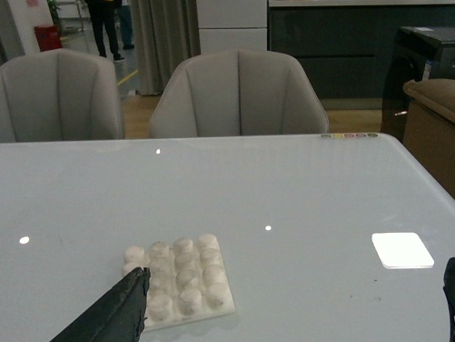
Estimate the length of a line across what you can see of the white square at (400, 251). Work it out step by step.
Actual size ≈ 7.3 cm
Edge pixels: (376, 251), (427, 251)
Size in pixels = 427 − 376 = 51 px
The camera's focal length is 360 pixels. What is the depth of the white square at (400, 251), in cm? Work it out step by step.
Depth = focal length × actual size / size in pixels = 360 × 7.3 / 51 = 51.5 cm
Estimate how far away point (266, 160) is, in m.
0.774
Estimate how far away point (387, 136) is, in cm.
87.0
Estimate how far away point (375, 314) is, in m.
0.419
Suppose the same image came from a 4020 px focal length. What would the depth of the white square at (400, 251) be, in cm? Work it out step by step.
Depth = focal length × actual size / size in pixels = 4020 × 7.3 / 51 = 575.4 cm
